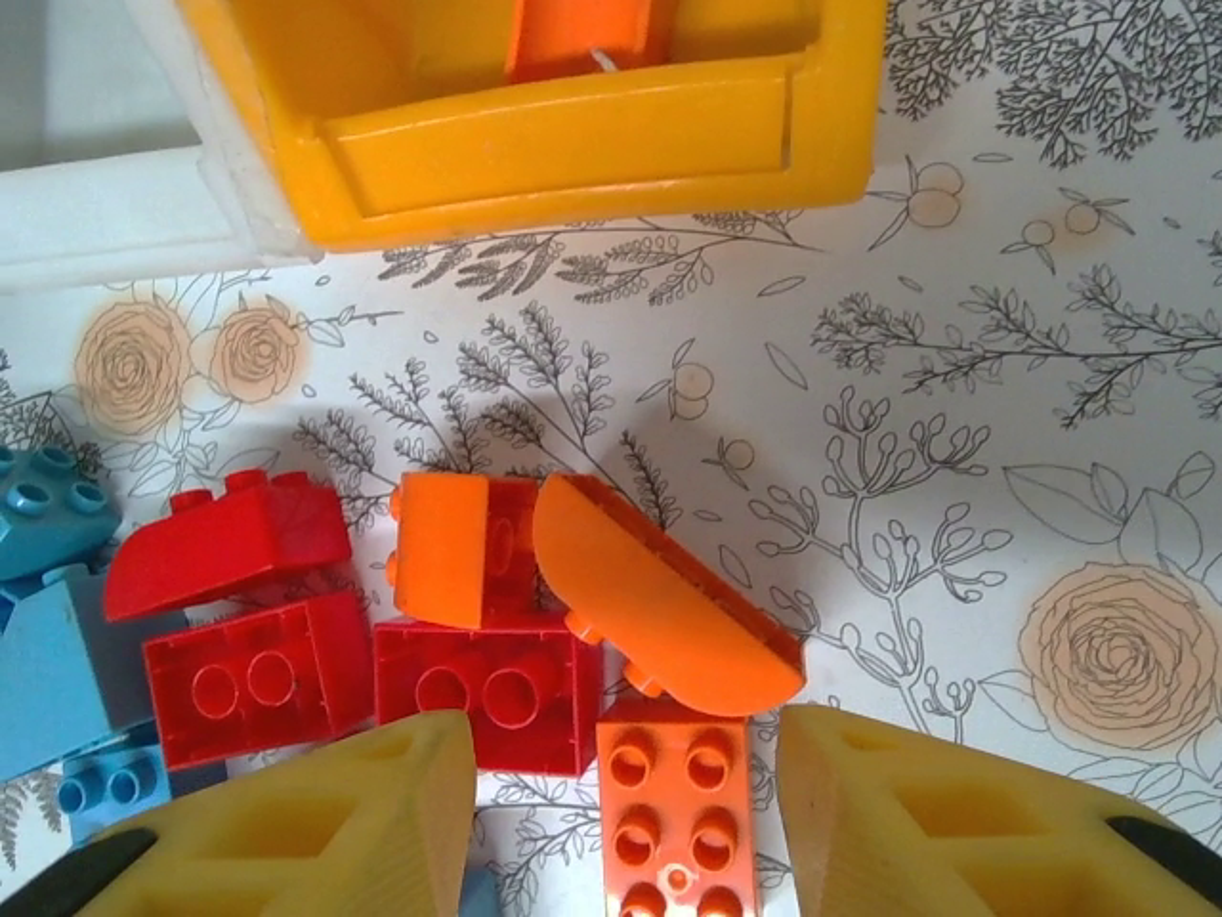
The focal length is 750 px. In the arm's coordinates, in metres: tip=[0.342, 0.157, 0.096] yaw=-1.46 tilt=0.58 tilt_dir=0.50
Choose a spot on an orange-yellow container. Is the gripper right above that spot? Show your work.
Orange-yellow container: at (392, 123)
Spot straight below the gripper: (685, 667)
Offset right in the picture ~ -0.053 m
Offset up in the picture ~ 0.106 m
Picture right, in the arm's axes = (cos(yaw), sin(yaw)) = (cos(-1.46), sin(-1.46)) = (0.111, -0.994)
Picture up, in the arm's axes = (-sin(yaw), cos(yaw)) = (0.994, 0.111)
Move = offset right * picture right + offset up * picture up = -0.053 * (0.111, -0.994) + 0.106 * (0.994, 0.111) = (0.099, 0.064) m
New position = tip + move = (0.342, 0.157) + (0.099, 0.064) = (0.441, 0.221) m
Length of the move = sqrt(0.099**2 + 0.064**2) = 0.118 m
Lined up (within 0.02 m)? 0.118 >= 0.02, so no
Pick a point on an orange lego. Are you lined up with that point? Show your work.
Orange lego: at (697, 644)
Spot straight below the gripper: (685, 667)
Offset right in the picture ~ 0.003 m
Offset up in the picture ~ 0.005 m
Picture right, in the arm's axes = (cos(yaw), sin(yaw)) = (cos(-1.46), sin(-1.46)) = (0.111, -0.994)
Picture up, in the arm's axes = (-sin(yaw), cos(yaw)) = (0.994, 0.111)
Move = offset right * picture right + offset up * picture up = 0.003 * (0.111, -0.994) + 0.005 * (0.994, 0.111) = (0.005, -0.002) m
New position = tip + move = (0.342, 0.157) + (0.005, -0.002) = (0.347, 0.155) m
Length of the move = sqrt(0.005**2 + (-0.002)**2) = 0.005 m
Lined up (within 0.02 m)? 0.005 < 0.02, so yes
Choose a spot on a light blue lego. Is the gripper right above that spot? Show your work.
Light blue lego: at (58, 516)
Spot straight below the gripper: (685, 667)
Offset right in the picture ~ -0.168 m
Offset up in the picture ~ 0.032 m
Picture right, in the arm's axes = (cos(yaw), sin(yaw)) = (cos(-1.46), sin(-1.46)) = (0.111, -0.994)
Picture up, in the arm's axes = (-sin(yaw), cos(yaw)) = (0.994, 0.111)
Move = offset right * picture right + offset up * picture up = -0.168 * (0.111, -0.994) + 0.032 * (0.994, 0.111) = (0.013, 0.171) m
New position = tip + move = (0.342, 0.157) + (0.013, 0.171) = (0.355, 0.328) m
Length of the move = sqrt(0.013**2 + 0.171**2) = 0.171 m
Lined up (within 0.02 m)? 0.171 >= 0.02, so no
